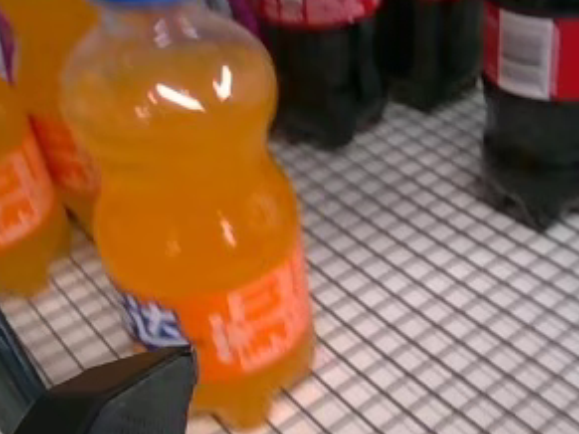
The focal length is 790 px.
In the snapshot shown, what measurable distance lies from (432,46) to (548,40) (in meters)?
0.123

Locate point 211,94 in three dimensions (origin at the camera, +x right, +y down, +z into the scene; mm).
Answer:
(-19, -30, 205)

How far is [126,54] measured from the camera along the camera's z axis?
199 mm

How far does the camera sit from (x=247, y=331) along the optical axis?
236 millimetres

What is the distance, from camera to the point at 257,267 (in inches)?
9.00

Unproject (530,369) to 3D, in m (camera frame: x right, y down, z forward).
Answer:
(0.086, 0.054, 0.267)

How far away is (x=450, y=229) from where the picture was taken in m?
0.338

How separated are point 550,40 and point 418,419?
143mm

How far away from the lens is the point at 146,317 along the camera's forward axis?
23.3 centimetres

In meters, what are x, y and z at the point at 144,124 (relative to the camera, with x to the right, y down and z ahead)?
(-0.035, -0.022, 0.201)

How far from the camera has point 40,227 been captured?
0.329 m

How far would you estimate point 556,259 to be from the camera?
0.314 metres

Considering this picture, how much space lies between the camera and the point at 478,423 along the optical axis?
0.251 m

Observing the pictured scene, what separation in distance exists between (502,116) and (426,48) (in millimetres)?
101

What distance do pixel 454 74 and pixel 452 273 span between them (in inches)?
5.47

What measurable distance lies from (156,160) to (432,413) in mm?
126

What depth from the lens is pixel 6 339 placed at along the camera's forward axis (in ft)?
0.397

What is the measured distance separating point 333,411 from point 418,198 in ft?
0.423
